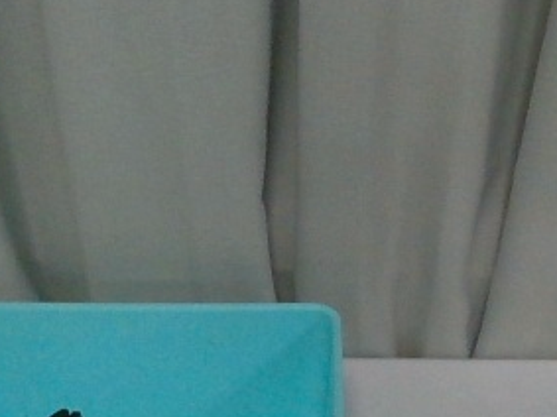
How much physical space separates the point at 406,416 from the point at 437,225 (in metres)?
0.117

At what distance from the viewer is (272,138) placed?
422mm

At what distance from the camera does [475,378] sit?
490 millimetres

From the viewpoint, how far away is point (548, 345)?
49.8cm

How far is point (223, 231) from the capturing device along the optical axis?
0.444 m

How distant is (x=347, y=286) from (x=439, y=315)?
0.210ft

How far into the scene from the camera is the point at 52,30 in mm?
395

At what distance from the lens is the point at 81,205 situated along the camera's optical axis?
0.447 meters

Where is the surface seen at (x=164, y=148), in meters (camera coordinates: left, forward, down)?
(0.060, 0.421, -0.031)

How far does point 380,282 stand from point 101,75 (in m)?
0.200

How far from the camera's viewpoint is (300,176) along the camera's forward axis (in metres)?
0.429

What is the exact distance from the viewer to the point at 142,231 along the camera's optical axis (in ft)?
1.481

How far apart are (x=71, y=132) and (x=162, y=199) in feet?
0.194

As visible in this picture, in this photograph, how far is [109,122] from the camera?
1.367 ft

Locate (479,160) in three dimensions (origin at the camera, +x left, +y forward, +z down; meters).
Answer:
(-0.109, 0.424, -0.026)

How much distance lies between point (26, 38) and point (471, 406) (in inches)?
12.87

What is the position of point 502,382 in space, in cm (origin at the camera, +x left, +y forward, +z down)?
(-14.3, 48.8, 11.1)

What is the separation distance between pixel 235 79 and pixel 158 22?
0.045 meters
